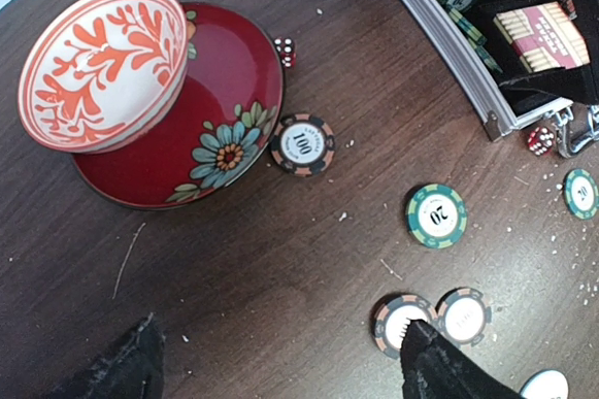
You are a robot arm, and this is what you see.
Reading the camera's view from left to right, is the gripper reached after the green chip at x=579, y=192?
No.

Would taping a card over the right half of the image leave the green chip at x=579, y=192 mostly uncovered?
No.

